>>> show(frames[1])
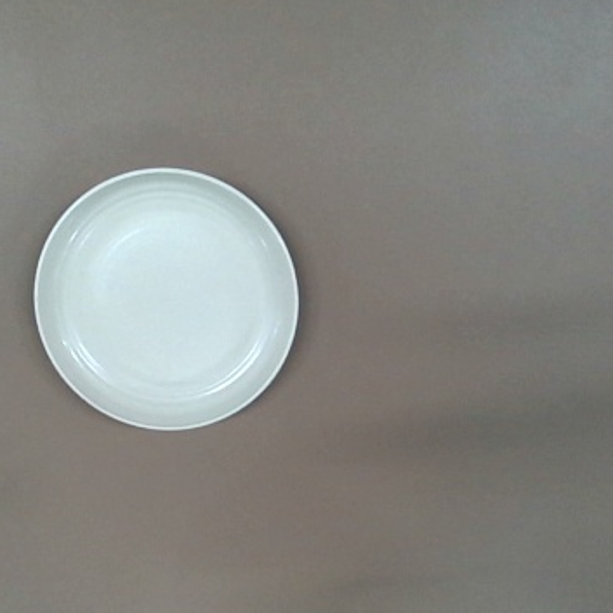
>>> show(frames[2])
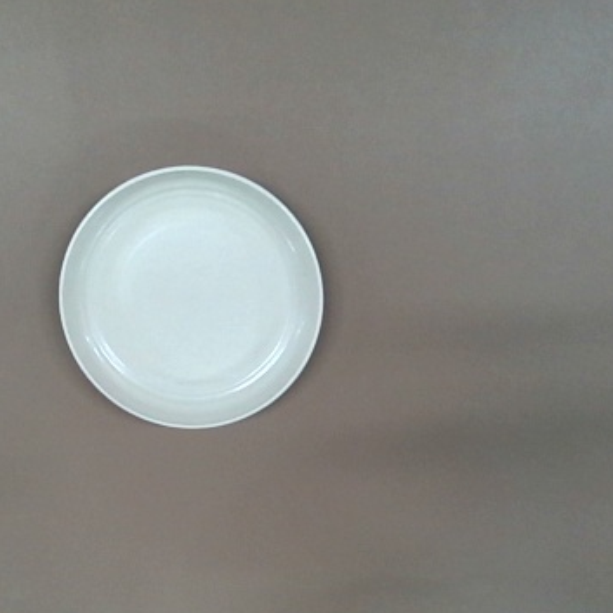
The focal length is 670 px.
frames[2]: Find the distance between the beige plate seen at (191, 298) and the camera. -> Roughly 525 mm from the viewpoint.
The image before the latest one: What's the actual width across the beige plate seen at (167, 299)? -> Approximately 201 mm.
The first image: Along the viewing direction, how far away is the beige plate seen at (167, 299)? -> 526 mm from the camera.
